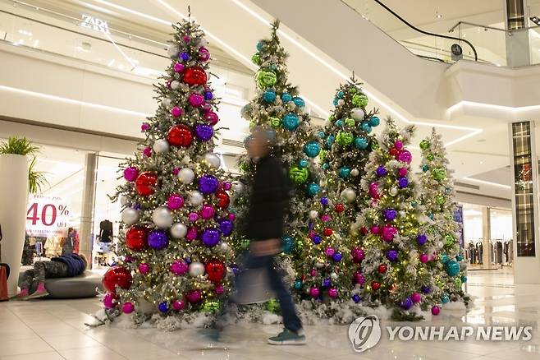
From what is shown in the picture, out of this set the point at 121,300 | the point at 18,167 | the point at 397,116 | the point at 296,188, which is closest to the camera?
the point at 121,300

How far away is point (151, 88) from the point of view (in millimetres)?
11391

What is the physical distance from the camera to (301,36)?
8.25m

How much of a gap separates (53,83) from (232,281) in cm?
744

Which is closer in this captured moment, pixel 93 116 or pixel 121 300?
pixel 121 300

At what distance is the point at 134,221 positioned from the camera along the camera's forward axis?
4.59 meters

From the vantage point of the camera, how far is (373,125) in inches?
245

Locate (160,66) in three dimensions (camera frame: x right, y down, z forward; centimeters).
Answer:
(-277, -287, 1144)

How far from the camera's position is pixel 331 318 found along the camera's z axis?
190 inches

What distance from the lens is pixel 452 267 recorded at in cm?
664

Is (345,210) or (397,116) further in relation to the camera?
(397,116)

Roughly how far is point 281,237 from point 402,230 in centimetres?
231

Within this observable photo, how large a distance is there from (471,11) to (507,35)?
4015mm

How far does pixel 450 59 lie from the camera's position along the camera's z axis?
1083cm

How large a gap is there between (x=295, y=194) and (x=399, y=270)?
1.46m

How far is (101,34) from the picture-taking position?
1077 centimetres

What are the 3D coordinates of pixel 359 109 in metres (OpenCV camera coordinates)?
(1.21, -0.95, 6.14)

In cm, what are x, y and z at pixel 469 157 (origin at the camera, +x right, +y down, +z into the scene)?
(681, -77, 1544)

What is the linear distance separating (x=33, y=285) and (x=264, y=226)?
15.6 ft

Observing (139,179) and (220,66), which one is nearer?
(139,179)

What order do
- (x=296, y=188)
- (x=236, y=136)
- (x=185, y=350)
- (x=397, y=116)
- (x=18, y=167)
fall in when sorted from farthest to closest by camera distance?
(x=236, y=136)
(x=397, y=116)
(x=18, y=167)
(x=296, y=188)
(x=185, y=350)

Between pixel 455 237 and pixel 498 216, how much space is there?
21873mm

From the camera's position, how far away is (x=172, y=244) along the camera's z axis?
4500 mm
